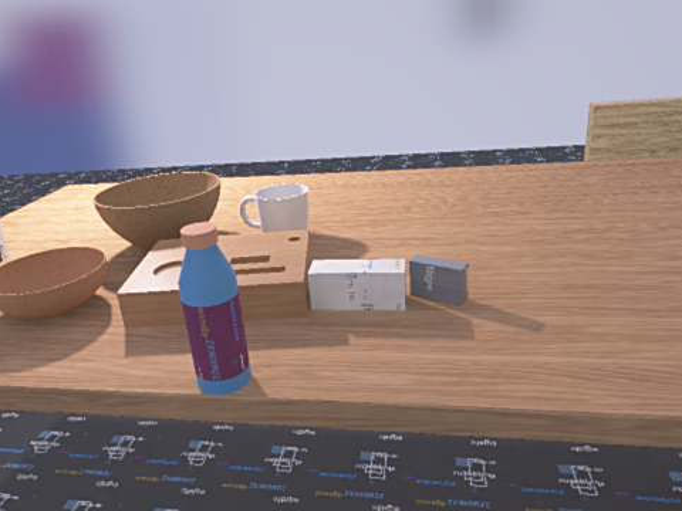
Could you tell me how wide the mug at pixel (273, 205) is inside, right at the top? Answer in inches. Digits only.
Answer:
3
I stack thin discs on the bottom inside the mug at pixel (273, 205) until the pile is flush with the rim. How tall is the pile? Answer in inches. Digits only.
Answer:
3
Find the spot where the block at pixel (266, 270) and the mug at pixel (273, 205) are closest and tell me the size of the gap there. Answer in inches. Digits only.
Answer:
2
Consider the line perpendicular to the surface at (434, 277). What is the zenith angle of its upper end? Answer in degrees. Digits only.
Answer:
90
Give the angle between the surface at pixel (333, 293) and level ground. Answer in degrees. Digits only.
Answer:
90
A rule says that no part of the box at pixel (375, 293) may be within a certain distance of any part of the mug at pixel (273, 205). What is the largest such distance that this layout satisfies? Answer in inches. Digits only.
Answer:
7
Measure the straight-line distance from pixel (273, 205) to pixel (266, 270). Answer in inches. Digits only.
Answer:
7
